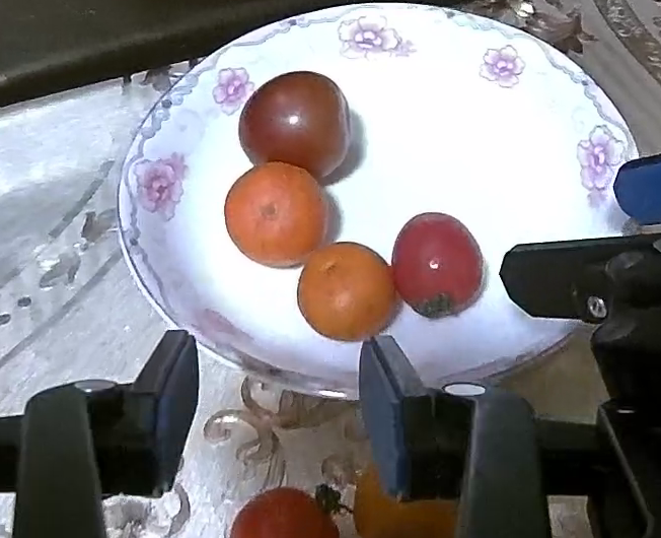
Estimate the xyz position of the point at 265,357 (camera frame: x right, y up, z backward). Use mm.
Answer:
(-19, -26, -218)

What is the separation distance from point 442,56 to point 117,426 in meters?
0.238

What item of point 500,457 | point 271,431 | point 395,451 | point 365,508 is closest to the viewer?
point 500,457

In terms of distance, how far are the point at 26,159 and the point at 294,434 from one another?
169mm

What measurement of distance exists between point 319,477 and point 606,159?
0.478 feet

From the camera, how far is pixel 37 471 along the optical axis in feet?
0.263

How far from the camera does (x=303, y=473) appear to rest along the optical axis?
0.224 metres

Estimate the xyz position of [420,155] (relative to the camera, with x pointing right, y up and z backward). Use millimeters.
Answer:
(35, 43, -290)

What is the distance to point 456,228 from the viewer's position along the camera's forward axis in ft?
0.780

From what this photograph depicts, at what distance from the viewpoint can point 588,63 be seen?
326 mm

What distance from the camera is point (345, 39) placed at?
0.307 metres

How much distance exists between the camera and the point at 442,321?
0.801 feet

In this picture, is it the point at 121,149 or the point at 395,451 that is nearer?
the point at 395,451

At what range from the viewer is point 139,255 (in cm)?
23.6

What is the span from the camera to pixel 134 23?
12.50 inches

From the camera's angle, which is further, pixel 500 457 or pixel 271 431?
pixel 271 431

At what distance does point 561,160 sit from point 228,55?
0.138 metres

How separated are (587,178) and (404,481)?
182 millimetres

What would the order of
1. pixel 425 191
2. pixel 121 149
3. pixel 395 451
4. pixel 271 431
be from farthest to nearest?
pixel 121 149 > pixel 425 191 > pixel 271 431 > pixel 395 451

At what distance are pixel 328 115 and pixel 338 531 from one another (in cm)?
14.0

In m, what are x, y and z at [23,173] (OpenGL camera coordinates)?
(-0.129, 0.039, -0.299)

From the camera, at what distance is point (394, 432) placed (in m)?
0.113

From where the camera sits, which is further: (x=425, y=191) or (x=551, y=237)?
(x=425, y=191)
